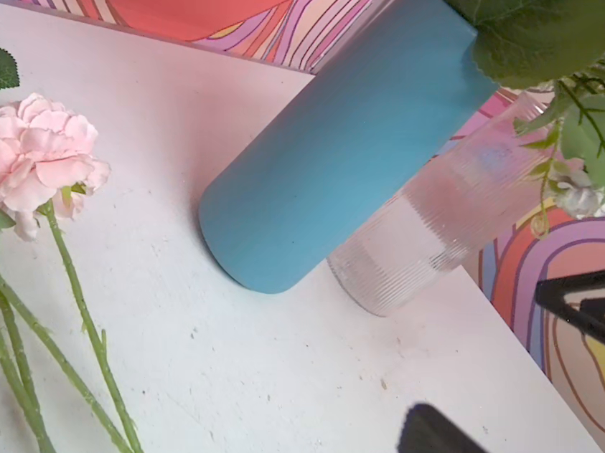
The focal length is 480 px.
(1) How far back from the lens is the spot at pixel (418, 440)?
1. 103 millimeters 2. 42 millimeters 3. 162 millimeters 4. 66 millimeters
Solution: 1
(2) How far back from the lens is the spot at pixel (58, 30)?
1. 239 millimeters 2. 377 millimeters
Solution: 2
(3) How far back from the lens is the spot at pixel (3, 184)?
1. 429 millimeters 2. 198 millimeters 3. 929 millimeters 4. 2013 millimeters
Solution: 2
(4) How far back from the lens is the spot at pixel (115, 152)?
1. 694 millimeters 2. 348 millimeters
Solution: 2
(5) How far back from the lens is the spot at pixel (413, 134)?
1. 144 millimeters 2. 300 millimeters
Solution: 2
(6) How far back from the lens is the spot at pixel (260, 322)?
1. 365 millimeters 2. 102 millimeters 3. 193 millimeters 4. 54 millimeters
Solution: 1
